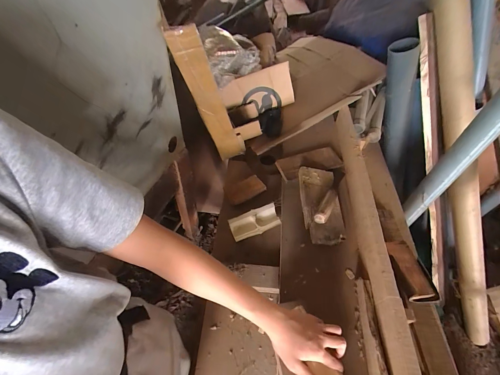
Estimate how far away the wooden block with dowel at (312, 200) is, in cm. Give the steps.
Edge pixels: (314, 168), (327, 245)
True size: about 19.8 cm
Size in the image = sqrt((327 - 314)^2 + (245 - 168)^2) = 78 px
Focal length: about 250 px
Depth = focal length * true size / size in the image = 250 * 19.8 / 78 = 63.5 cm
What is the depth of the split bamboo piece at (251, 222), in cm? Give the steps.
Edge pixels: (231, 231), (276, 214)
True size: about 12.7 cm
Size in the image = sqrt((276 - 231)^2 + (231 - 214)^2) = 48 px
Depth = focal length * true size / size in the image = 250 * 12.7 / 48 = 66.1 cm
